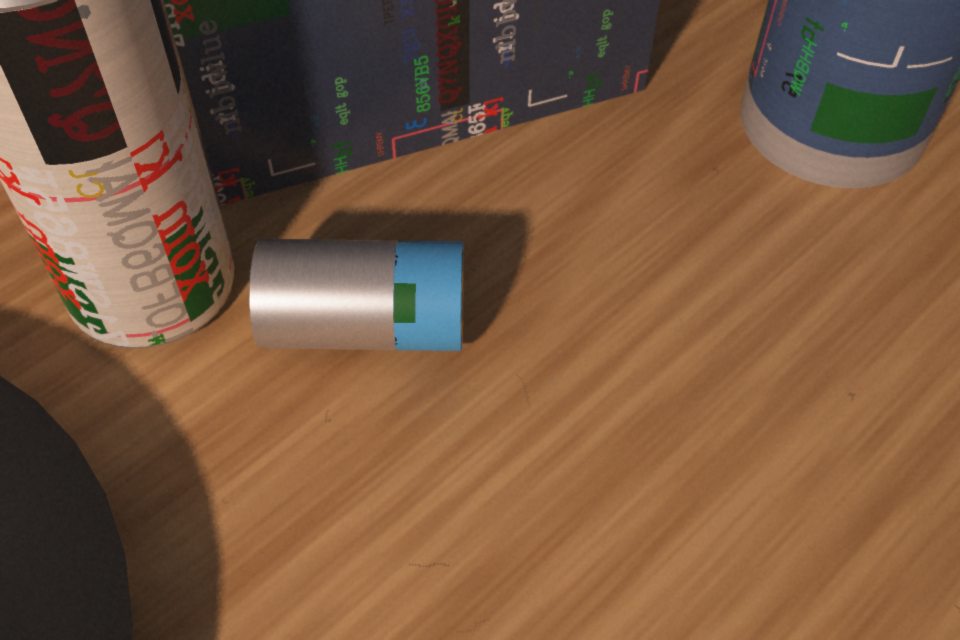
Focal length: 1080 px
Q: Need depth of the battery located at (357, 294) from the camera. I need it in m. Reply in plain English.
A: It's roughly 0.307 m from the lens.
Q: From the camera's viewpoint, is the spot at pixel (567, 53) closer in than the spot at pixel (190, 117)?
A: nope
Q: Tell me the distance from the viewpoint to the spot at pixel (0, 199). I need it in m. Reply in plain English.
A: Estimated at 0.367 m.
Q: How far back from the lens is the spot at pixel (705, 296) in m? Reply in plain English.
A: Approximately 0.345 m.
